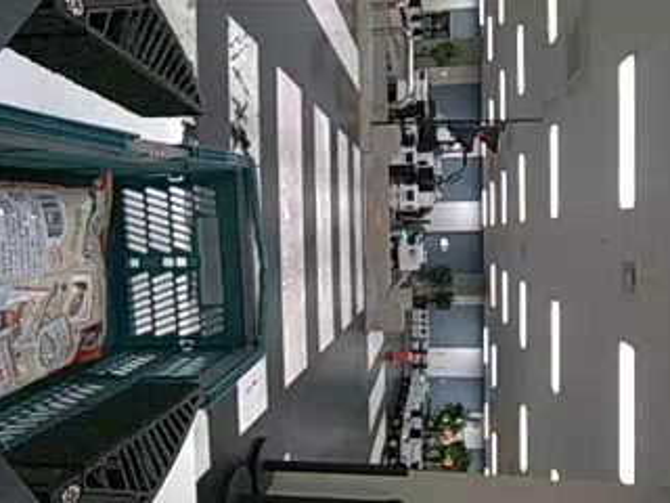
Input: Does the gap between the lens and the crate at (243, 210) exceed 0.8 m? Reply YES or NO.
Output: NO
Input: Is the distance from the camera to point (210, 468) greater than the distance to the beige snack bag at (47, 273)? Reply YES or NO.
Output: YES
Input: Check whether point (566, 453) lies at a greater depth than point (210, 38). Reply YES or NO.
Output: YES
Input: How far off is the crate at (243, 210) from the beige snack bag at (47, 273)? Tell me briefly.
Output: About 0.2 m.
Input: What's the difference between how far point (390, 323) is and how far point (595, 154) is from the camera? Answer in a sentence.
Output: It's 2.3 m deeper.
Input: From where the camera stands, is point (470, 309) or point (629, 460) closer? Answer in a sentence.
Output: It looks like point (629, 460) is nearer.
